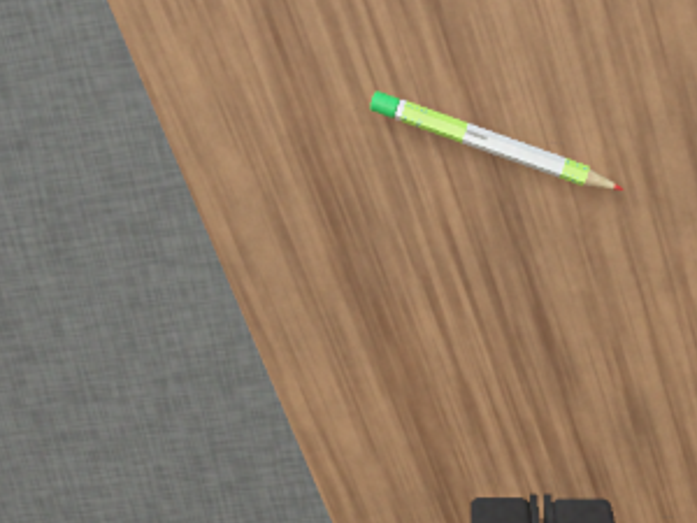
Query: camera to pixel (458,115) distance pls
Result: Approximately 16.6 inches.
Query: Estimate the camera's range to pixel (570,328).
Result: Approximately 17.2 inches.
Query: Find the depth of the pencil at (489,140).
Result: Approximately 16.3 inches.
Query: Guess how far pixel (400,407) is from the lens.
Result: Approximately 18.3 inches.
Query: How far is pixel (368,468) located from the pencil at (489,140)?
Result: Approximately 7.3 inches.
